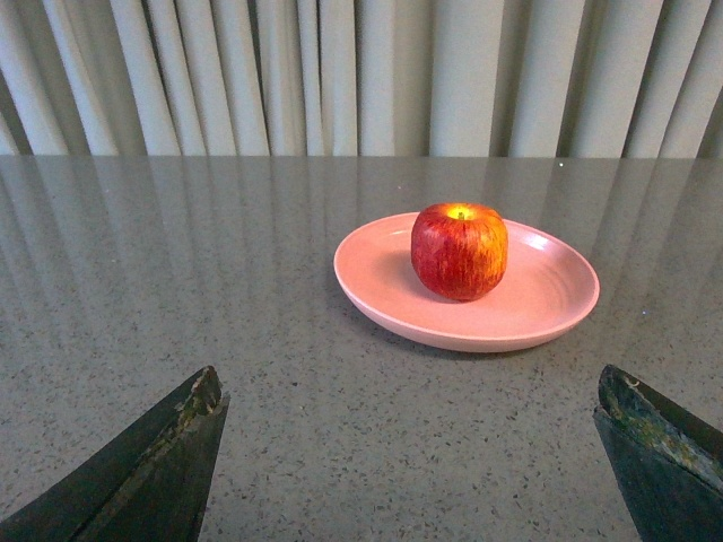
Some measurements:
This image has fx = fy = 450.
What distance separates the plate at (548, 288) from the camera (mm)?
Close to 341 mm.
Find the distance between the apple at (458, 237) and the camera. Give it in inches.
Looks like 11.7 in.
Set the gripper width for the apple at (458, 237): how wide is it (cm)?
About 6.6 cm, judging by the image.
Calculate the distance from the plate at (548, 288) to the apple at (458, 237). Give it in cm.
That's roughly 9.7 cm.
